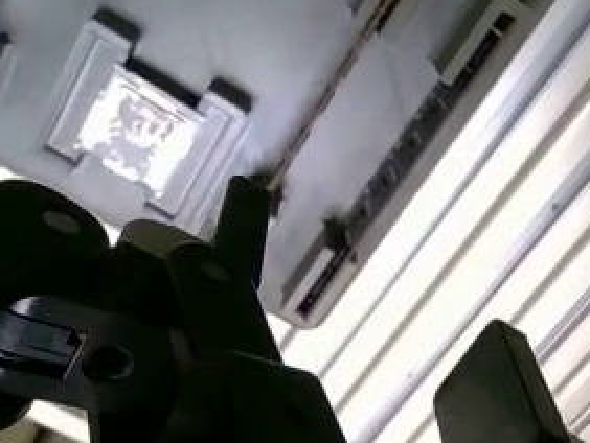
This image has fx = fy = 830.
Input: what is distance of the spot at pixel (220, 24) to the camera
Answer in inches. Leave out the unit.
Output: 12.1
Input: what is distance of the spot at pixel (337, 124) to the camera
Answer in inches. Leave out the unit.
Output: 12.6
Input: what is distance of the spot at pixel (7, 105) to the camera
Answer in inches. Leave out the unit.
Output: 12.8
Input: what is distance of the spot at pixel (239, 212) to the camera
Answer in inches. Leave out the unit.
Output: 5.5
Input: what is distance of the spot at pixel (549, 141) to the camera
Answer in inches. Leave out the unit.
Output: 12.8
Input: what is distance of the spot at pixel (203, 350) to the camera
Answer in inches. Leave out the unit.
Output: 3.8
